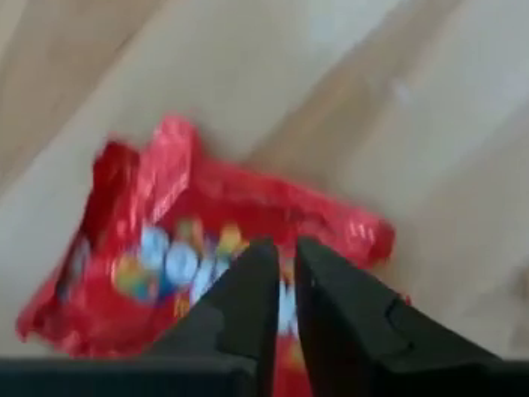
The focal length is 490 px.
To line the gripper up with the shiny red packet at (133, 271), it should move 4 cm left and 2 cm down.
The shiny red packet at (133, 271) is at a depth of 14 cm.
